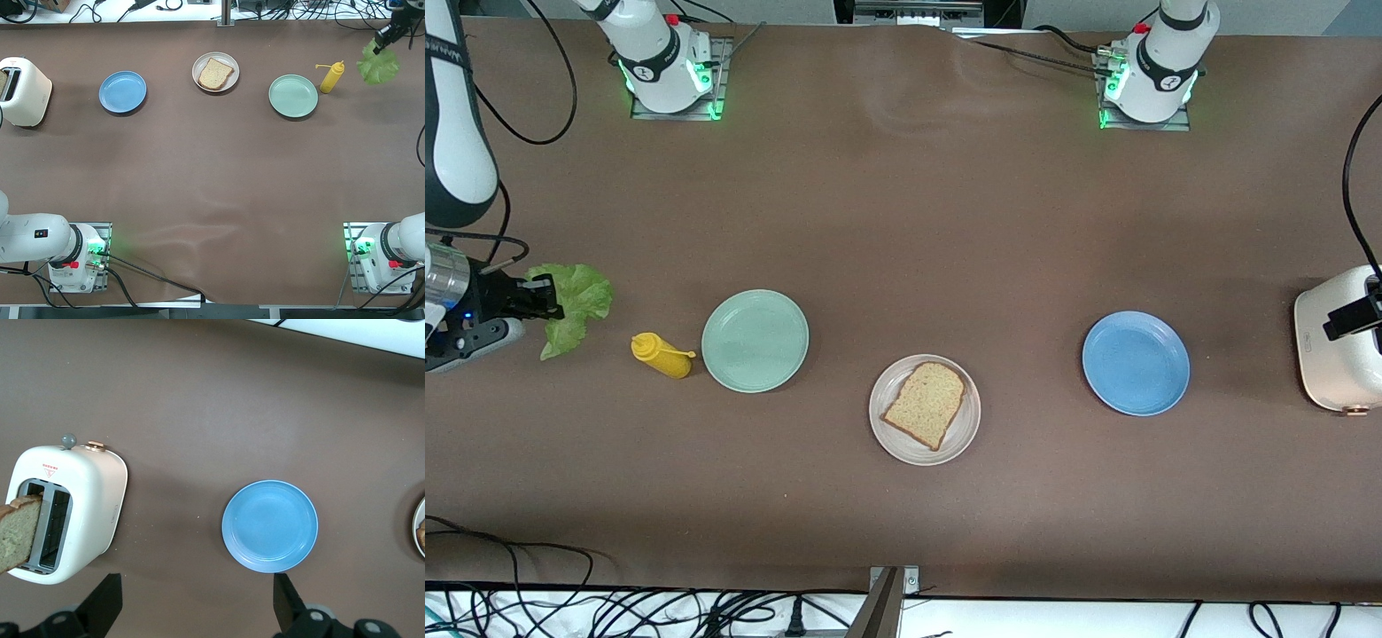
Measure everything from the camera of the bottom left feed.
Report the distance the squat white two-slot toaster at (66,511) lies ahead of the fingertips along the gripper's heading. Answer: Roughly 254 mm.
Is the squat white two-slot toaster at (66,511) on the left or right of the gripper as seen in the photo? Answer: Left.
